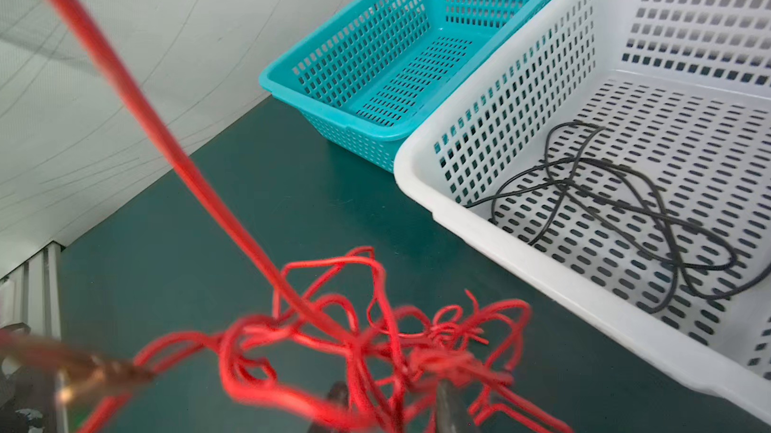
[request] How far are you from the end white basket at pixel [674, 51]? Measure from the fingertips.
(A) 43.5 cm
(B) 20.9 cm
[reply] (A) 43.5 cm
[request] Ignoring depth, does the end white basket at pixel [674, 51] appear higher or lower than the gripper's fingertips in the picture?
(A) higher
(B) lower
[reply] (A) higher
